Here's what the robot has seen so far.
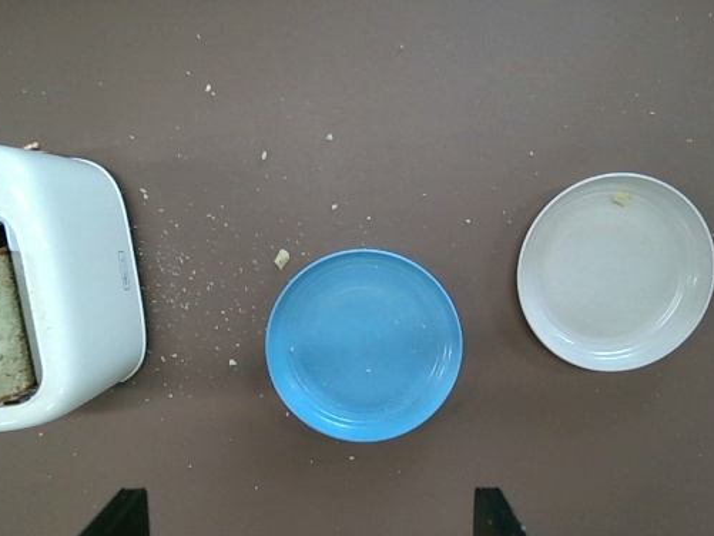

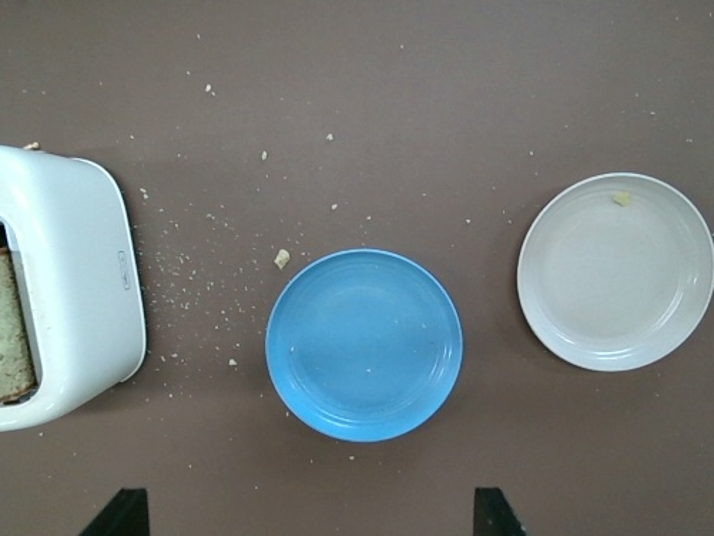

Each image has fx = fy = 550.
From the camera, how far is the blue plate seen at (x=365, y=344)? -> about 0.569 metres
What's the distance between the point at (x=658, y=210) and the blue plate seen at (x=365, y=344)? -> about 0.322 metres
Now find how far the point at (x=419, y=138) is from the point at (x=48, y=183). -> about 0.336 metres
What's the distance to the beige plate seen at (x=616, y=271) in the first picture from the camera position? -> about 0.561 metres
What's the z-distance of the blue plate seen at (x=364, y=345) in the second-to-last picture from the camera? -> about 0.569 metres
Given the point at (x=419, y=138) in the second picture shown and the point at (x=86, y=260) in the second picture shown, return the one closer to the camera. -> the point at (x=86, y=260) in the second picture shown
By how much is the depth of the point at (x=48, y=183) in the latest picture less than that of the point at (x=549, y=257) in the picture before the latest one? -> 0.131 metres
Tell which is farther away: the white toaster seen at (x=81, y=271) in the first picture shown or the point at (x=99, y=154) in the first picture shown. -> the point at (x=99, y=154) in the first picture shown
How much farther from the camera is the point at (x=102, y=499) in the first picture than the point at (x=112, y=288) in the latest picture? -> 0.090 metres
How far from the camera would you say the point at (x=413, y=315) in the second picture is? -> about 0.563 metres
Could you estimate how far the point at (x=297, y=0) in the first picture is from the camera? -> about 0.549 metres
